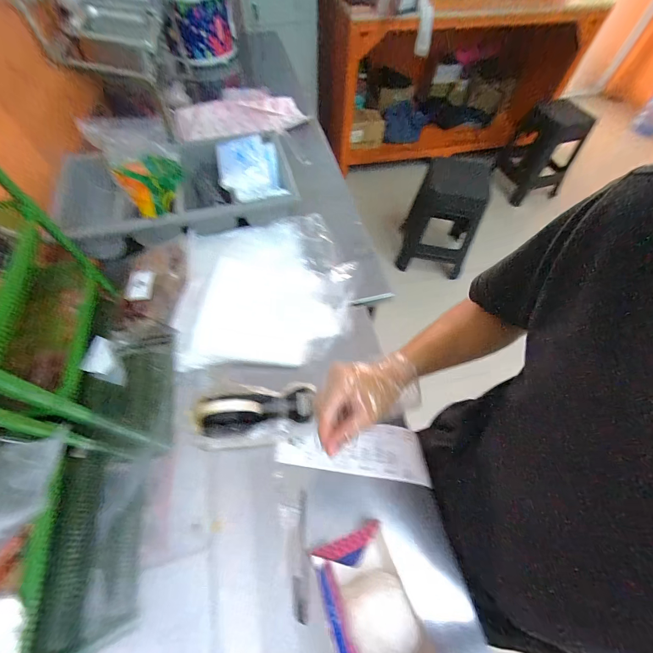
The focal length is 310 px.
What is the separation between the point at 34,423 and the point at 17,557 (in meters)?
0.156

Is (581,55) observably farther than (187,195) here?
Yes

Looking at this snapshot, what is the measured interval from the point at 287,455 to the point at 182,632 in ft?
2.985

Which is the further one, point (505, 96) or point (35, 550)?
point (505, 96)

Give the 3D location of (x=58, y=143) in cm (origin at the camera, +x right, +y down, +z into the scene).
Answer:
(-60.8, -41.5, 70.1)

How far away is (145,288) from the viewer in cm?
55.2

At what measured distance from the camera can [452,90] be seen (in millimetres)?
1926

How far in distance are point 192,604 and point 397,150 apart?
102.53 inches

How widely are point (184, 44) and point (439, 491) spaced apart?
150.6 centimetres

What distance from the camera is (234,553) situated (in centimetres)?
108.8

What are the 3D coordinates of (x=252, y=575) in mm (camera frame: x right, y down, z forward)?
(-260, 876, 1088)

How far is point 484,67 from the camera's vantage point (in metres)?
1.568

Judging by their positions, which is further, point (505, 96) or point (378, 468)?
point (505, 96)

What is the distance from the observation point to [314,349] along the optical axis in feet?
1.844

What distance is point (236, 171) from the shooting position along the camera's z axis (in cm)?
65.3

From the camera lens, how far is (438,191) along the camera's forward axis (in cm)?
170.5

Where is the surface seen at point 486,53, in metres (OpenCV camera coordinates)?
(0.771, -1.315, 1.485)

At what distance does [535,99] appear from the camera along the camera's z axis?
6.240 feet

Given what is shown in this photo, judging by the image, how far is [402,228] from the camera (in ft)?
6.106

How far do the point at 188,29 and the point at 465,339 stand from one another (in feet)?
4.519

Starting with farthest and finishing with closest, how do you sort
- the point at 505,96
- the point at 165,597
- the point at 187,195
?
the point at 505,96 → the point at 165,597 → the point at 187,195

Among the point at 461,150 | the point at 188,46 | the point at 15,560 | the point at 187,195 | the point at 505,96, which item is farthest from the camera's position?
the point at 461,150

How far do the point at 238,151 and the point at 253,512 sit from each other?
1182 millimetres
